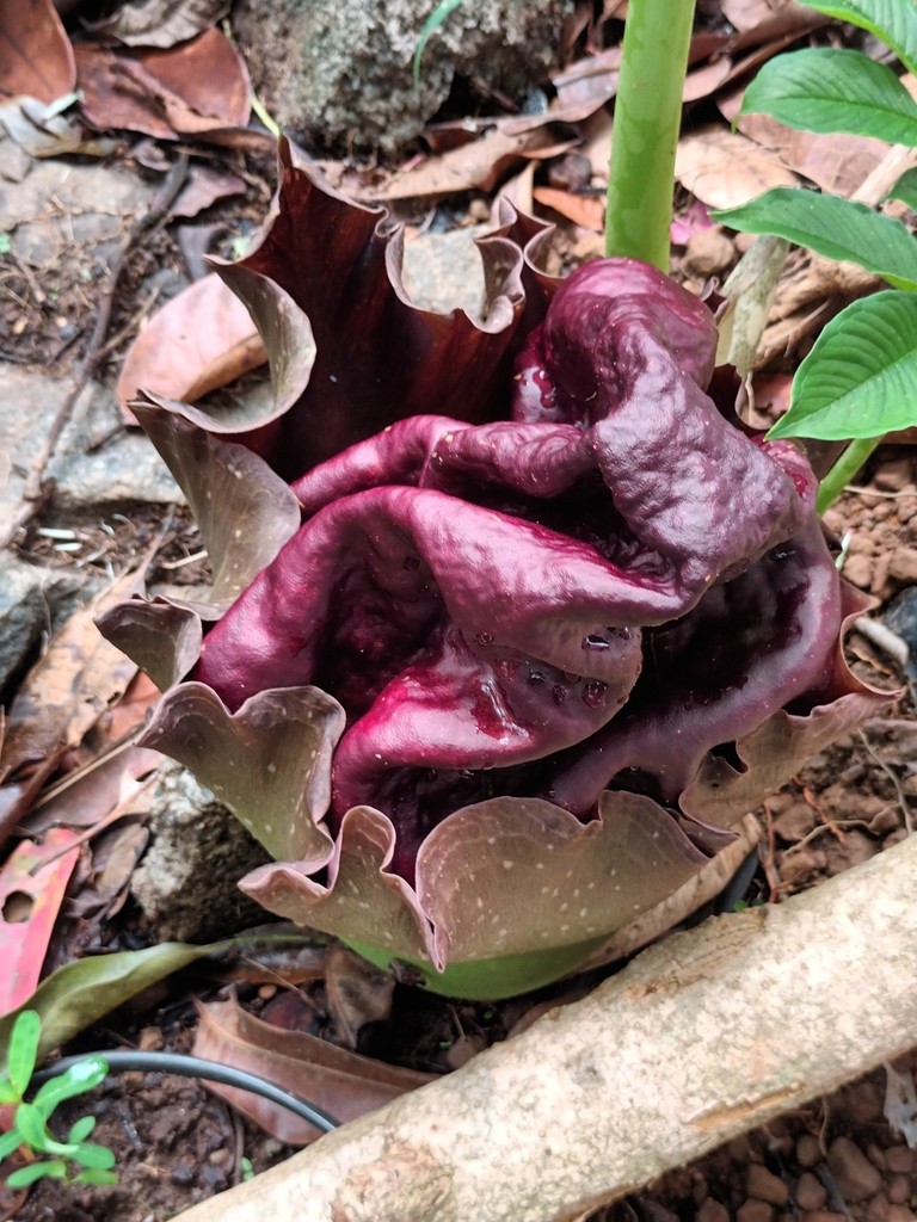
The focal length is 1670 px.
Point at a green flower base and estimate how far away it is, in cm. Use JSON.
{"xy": [485, 970], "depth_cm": 54.0}
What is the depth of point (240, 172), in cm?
83.7
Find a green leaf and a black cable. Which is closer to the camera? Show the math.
Green leaf: pixel (71, 1082), depth ≈ 55.2 cm
Black cable: pixel (198, 1071), depth ≈ 60.7 cm
Compare the depths: 55.2 < 60.7
Closer: green leaf
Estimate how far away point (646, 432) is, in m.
0.438
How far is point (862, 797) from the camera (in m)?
0.650
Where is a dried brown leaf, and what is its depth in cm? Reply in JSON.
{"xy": [295, 1071], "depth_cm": 61.0}
